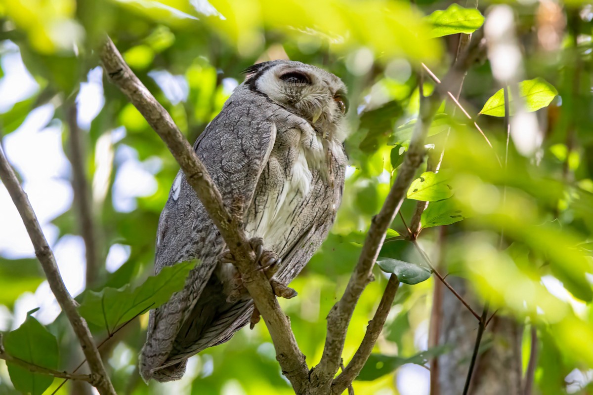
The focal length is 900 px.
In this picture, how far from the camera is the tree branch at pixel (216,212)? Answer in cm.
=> I'd say 62.7 centimetres.
